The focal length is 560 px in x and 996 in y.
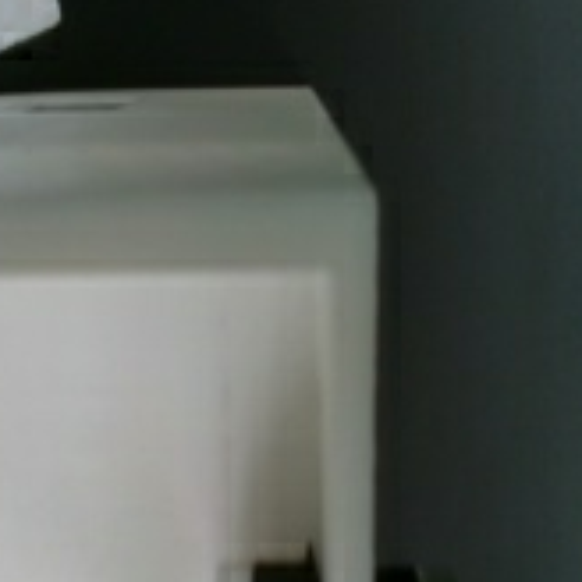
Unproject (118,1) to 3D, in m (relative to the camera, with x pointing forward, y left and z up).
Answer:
(0.165, 0.050, 0.047)

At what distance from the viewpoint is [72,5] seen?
165 mm

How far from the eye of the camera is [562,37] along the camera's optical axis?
16.9 centimetres

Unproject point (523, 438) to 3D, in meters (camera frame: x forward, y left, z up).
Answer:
(0.185, -0.077, -0.027)

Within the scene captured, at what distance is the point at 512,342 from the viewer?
181 millimetres

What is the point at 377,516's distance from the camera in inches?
7.41

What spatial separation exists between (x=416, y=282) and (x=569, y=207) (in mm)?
49

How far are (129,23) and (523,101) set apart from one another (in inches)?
4.67

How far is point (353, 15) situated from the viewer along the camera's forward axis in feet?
0.548

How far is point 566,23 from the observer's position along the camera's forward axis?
168 mm

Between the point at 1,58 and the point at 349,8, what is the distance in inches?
4.00

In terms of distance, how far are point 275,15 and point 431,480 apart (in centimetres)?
9.9

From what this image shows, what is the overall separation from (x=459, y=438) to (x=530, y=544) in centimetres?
3.4

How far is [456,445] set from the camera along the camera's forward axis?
0.186 meters

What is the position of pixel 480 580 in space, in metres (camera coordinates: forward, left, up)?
(0.192, -0.065, -0.056)

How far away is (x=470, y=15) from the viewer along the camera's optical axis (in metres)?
0.167

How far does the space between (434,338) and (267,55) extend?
7.3 cm

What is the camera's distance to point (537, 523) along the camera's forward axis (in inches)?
7.46
